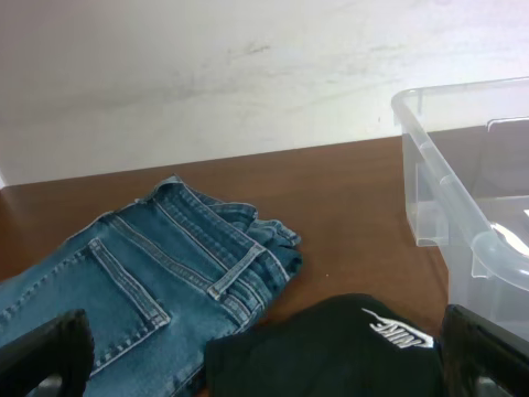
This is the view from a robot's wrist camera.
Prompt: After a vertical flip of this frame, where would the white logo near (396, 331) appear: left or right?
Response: right

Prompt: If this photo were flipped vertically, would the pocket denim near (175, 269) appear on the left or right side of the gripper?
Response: left

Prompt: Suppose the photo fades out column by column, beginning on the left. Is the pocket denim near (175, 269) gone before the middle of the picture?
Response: yes

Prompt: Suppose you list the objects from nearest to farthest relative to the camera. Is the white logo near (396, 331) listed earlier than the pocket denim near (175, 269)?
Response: yes

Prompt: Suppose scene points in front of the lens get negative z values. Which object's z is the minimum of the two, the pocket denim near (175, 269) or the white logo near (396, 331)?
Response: the pocket denim

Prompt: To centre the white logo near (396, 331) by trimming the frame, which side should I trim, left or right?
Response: left

